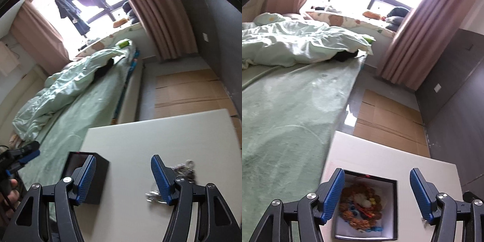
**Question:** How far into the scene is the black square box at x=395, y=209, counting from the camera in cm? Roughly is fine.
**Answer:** 18 cm

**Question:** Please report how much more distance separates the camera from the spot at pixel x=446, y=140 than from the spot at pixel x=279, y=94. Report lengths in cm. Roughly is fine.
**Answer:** 53 cm

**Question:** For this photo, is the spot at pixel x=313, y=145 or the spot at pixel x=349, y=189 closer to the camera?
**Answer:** The spot at pixel x=349, y=189

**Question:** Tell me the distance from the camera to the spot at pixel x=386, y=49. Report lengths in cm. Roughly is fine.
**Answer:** 140 cm

